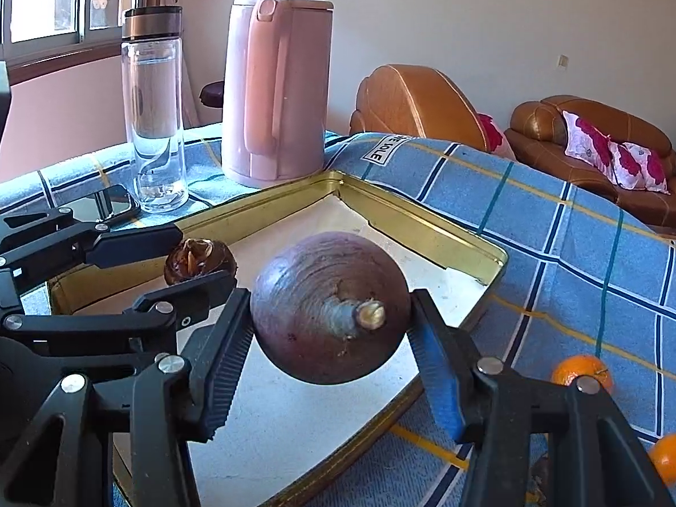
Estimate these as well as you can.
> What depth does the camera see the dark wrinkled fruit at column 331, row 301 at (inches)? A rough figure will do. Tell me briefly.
Close to 4 inches.
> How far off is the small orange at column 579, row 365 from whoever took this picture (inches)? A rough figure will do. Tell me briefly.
6 inches or so.
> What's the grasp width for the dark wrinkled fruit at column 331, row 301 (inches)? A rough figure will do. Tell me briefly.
Close to 2 inches.
